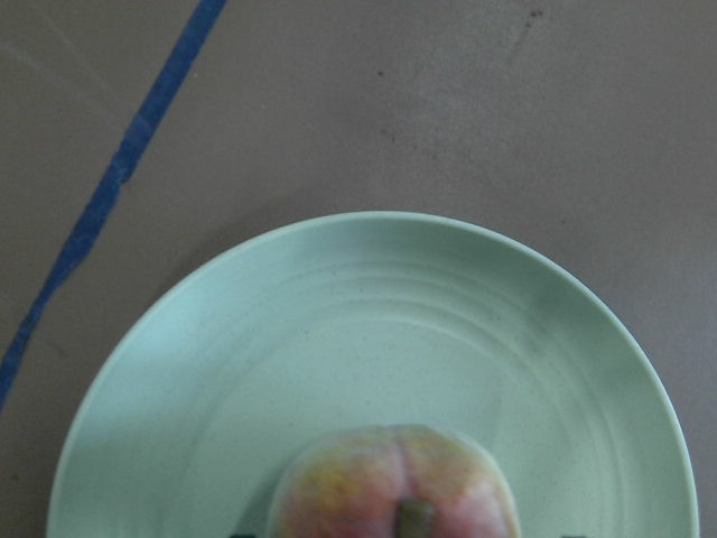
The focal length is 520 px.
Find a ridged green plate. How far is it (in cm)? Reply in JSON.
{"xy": [337, 322], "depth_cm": 20.0}
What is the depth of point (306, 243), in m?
0.186
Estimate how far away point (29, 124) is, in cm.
20.6
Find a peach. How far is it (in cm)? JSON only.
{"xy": [407, 481], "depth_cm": 18.1}
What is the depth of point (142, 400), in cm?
18.4
